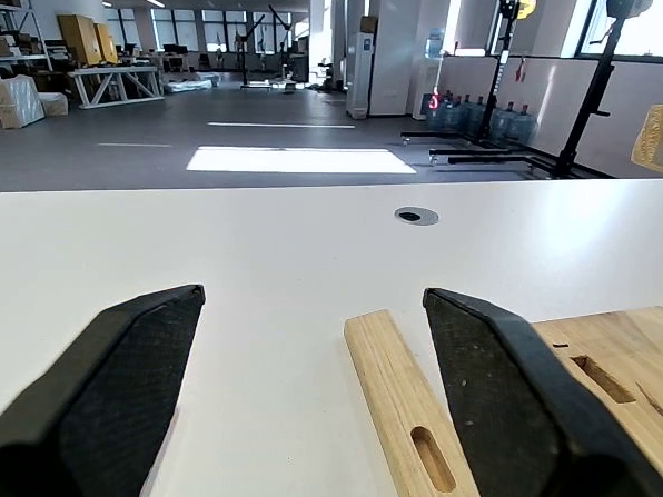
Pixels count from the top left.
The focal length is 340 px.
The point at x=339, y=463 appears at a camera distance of 0.166 metres.
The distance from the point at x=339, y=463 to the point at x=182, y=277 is 0.214 metres.
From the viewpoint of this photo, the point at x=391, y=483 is 0.160 metres away.
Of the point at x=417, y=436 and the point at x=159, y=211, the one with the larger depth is the point at x=159, y=211.
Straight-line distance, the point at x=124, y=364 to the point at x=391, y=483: 0.153 metres.
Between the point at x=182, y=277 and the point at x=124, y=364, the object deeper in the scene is the point at x=182, y=277.
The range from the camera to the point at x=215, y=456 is 0.166 metres.
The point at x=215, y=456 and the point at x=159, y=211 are 0.327 metres apart.
